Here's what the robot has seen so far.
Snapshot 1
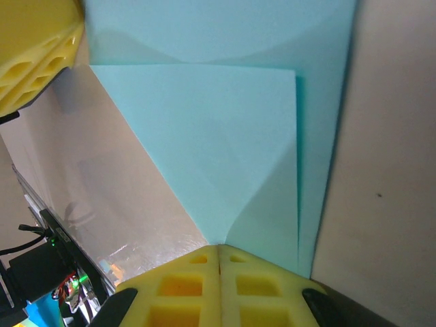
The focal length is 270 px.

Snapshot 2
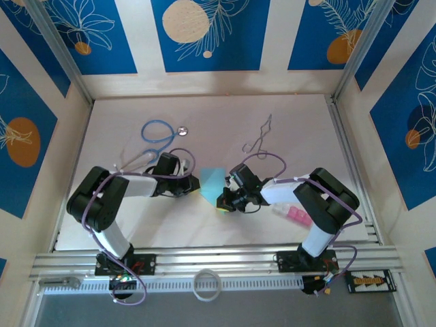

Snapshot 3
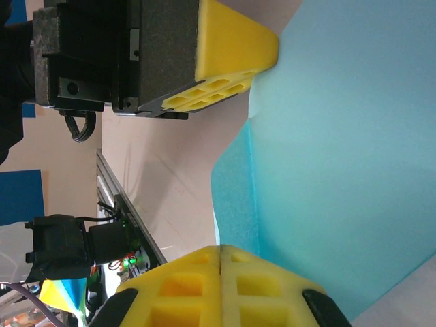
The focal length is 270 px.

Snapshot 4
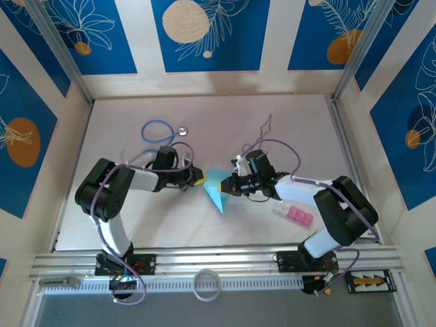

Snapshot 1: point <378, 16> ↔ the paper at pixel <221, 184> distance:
55 millimeters.
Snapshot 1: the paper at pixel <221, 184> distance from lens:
81 millimeters.
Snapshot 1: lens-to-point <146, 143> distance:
104 millimeters.
